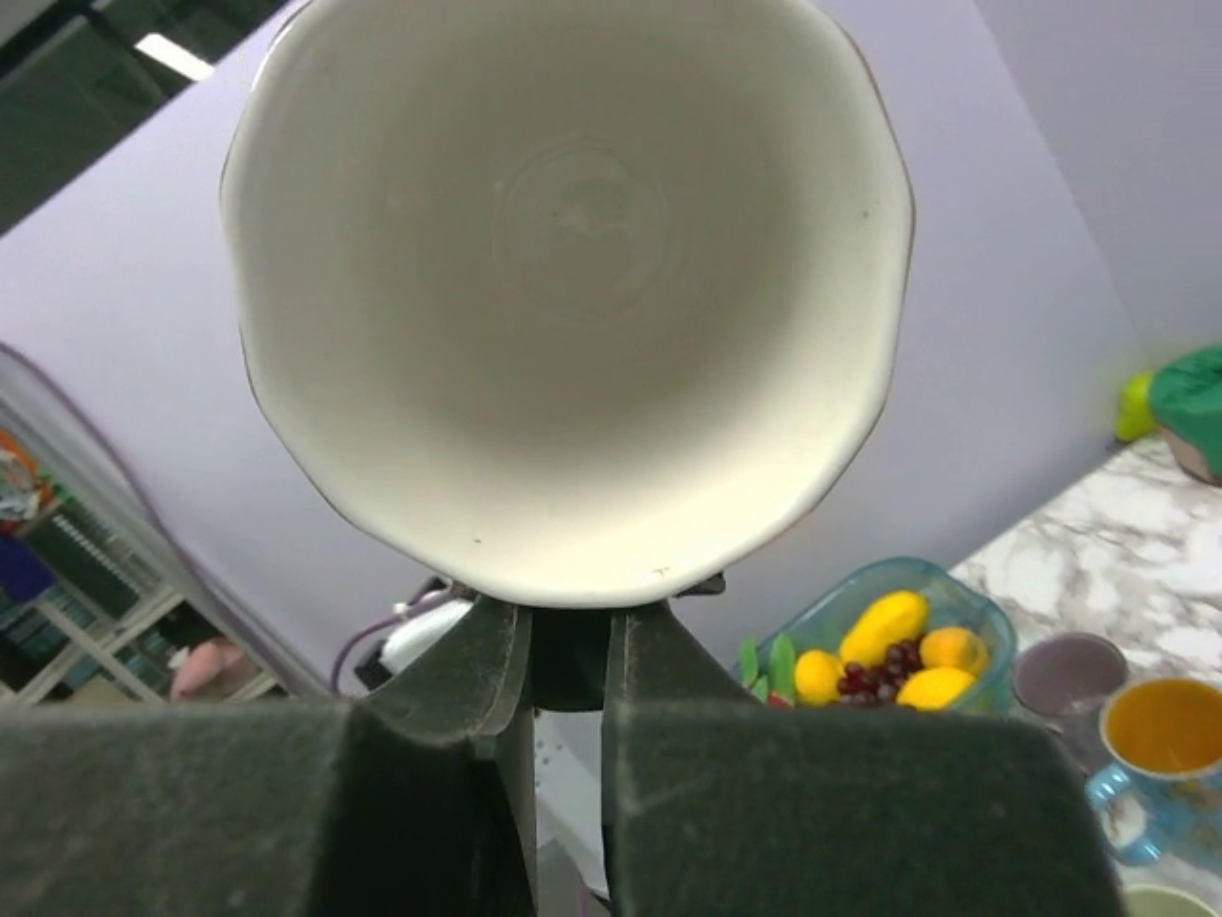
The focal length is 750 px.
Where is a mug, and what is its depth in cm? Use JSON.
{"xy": [1159, 726], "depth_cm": 54.3}
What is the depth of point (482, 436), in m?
0.117
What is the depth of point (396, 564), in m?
0.859
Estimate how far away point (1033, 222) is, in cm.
84.5
